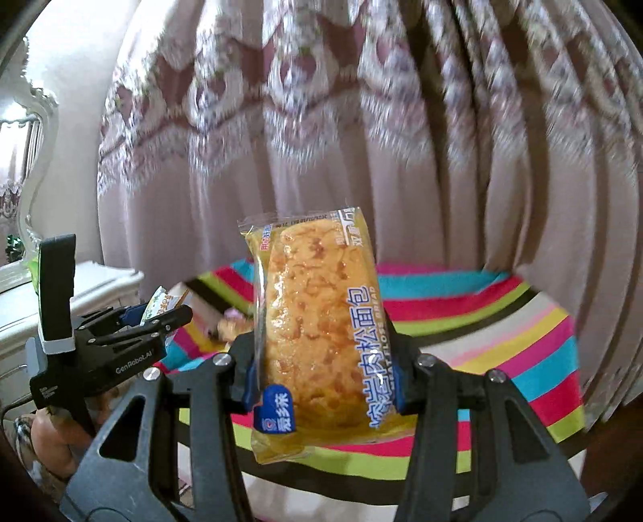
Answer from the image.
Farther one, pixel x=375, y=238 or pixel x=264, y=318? pixel x=375, y=238
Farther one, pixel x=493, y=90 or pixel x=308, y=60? pixel x=308, y=60
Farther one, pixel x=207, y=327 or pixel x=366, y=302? pixel x=207, y=327
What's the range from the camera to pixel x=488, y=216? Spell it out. forty-nine centimetres
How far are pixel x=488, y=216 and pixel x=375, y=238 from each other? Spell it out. thirty centimetres
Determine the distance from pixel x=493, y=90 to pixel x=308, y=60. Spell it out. forty-five centimetres
